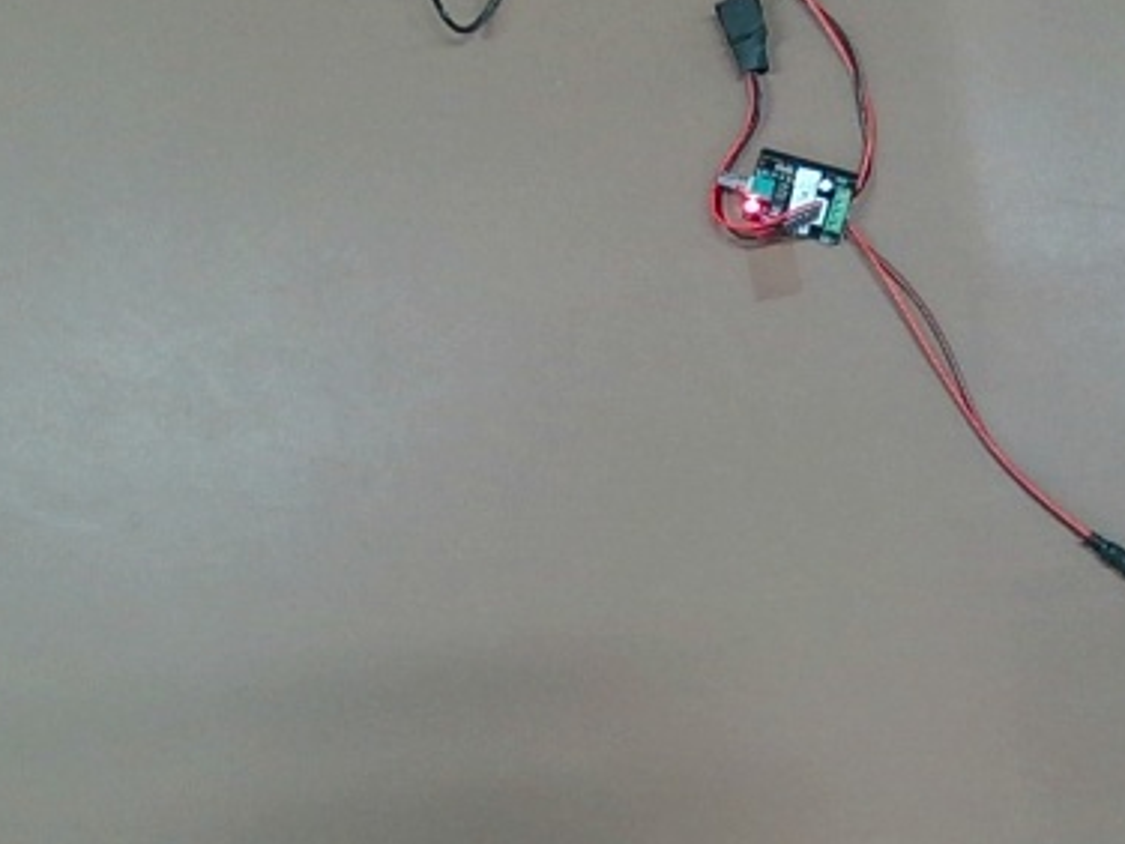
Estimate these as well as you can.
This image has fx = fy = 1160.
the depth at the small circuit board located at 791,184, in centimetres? Close to 55.2 cm.
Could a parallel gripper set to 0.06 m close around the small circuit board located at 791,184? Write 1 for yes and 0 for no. 1
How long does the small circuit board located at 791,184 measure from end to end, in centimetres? Probably 5.0 cm.
